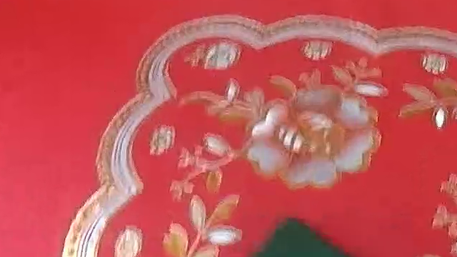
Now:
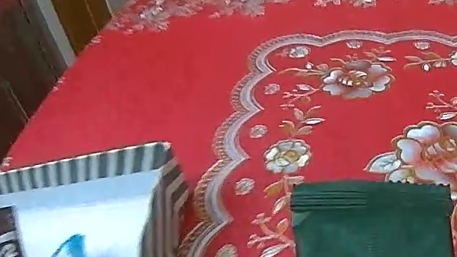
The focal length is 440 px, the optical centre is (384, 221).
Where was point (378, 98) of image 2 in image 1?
[348, 188]
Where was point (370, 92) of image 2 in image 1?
[333, 172]
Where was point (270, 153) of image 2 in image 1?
out of view
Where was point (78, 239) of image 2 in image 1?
out of view
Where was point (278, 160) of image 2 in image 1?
out of view
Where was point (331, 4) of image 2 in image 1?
out of view
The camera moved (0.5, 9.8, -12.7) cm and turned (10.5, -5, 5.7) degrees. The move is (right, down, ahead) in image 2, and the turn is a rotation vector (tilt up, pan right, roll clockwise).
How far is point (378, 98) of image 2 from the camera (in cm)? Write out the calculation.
Same point in image 1: (348, 188)
Lens distortion: small
With the camera's turn undone = (348, 188) rotated by (-10.5, 5, -5.7) degrees = (387, 271)
Shift in y = 271 - 98 = 173 px
Pixels from centre = 271 - 221 = 50 px
Depth = (focal length × move down - pixels from centre × move ahead) / shift = (440 × 9.8 - 50 × (-12.7)) / 173 = (4312 - (-635)) / 173 = 4947 / 173 = 28.6 cm
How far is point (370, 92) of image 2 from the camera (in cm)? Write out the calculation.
Same point in image 1: (333, 172)
Lens distortion: small
With the camera's turn undone = (333, 172) rotated by (-10.5, 5, -5.7) degrees = (371, 256)
Shift in y = 256 - 92 = 164 px
Pixels from centre = 256 - 221 = 35 px
Depth = (focal length × move down - pixels from centre × move ahead) / shift = (440 × 9.8 - 35 × (-12.7)) / 164 = (4312 - (-444.5)) / 164 = 4756.5 / 164 = 29.0 cm
